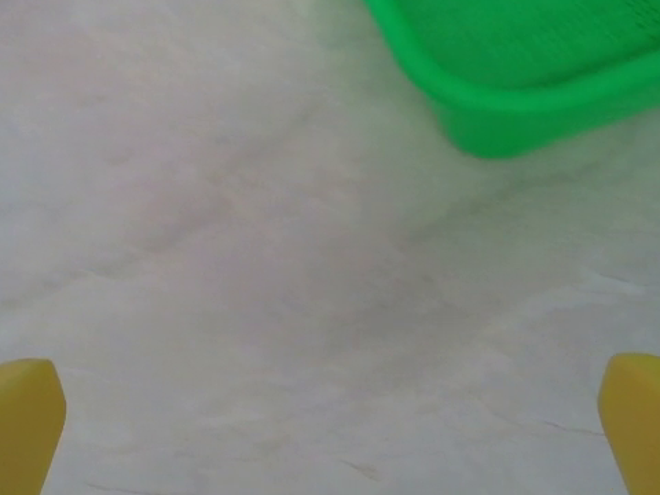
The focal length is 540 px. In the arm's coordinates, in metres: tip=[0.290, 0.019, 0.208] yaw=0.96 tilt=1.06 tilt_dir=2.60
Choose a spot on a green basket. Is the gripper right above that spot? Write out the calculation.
Green basket: at (574, 92)
Spot straight below the gripper: (379, 490)
Offset right in the image ≈ 0.104 m
Offset up in the image ≈ 0.152 m
Image right, in the arm's axes = (cos(yaw), sin(yaw)) = (cos(0.96), sin(0.96)) = (0.574, 0.819)
Image up, in the arm's axes = (-sin(yaw), cos(yaw)) = (-0.819, 0.574)
Move = offset right × image right + offset up × image up = 0.104 × (0.574, 0.819) + 0.152 × (-0.819, 0.574) = (-0.065, 0.172) m
Goal = tip + move = (0.290, 0.019) + (-0.065, 0.172) = (0.225, 0.191) m
Distance to move = √((-0.065)² + 0.172²) = 0.184 m
Lined up (within 0.02 m)? 0.184 ≥ 0.02, so no
